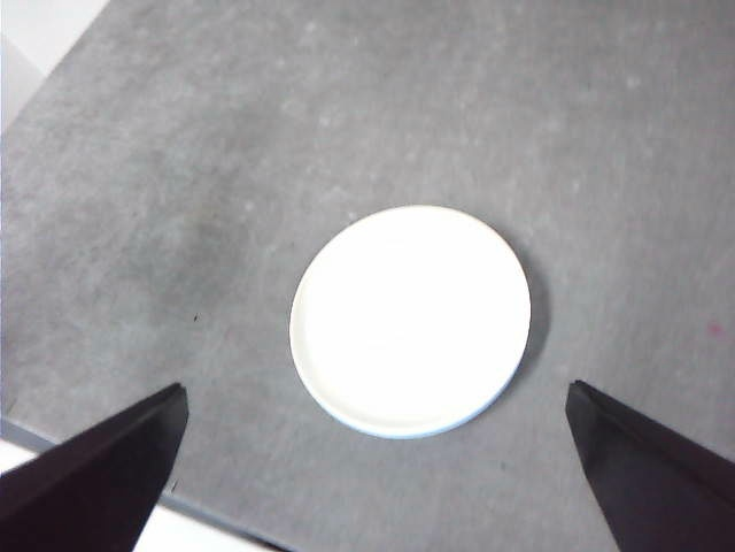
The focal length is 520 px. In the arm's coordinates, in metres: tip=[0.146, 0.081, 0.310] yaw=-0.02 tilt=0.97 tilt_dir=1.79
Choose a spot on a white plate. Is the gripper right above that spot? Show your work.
White plate: pixel (411, 307)
Where the gripper would land: (510, 531)
Offset right in the picture ≈ -0.061 m
Offset up in the picture ≈ 0.177 m
Picture right, in the arm's axes = (cos(yaw), sin(yaw)) = (cos(-0.02), sin(-0.02)) = (1.000, -0.020)
Picture up, in the arm's axes = (-sin(yaw), cos(yaw)) = (0.020, 1.000)
Move = offset right × picture right + offset up × picture up = -0.061 × (1.000, -0.020) + 0.177 × (0.020, 1.000) = (-0.057, 0.178) m
Goal = tip + move = (0.146, 0.081) + (-0.057, 0.178) = (0.089, 0.259) m
Distance to move = √((-0.057)² + 0.178²) = 0.187 m
Lined up (within 0.02 m)? 0.187 ≥ 0.02, so no
